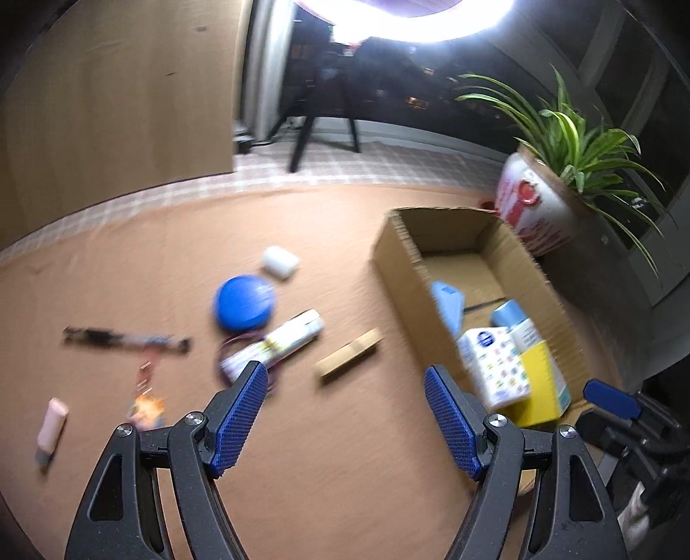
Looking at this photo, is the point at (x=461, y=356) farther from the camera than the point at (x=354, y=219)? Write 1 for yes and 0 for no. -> 0
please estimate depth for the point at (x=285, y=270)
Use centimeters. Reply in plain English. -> It's about 23.4 centimeters away.
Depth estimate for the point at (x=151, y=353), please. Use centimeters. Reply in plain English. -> Close to 16.9 centimeters.
